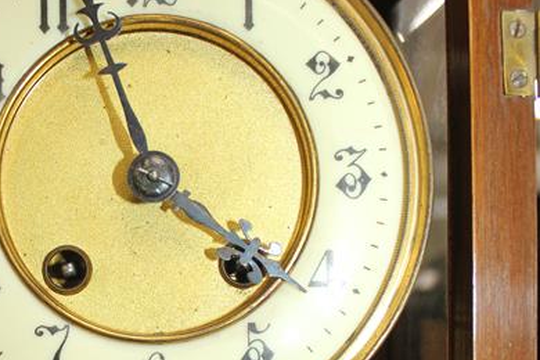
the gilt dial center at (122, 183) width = 91 mm
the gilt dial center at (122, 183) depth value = 455 mm
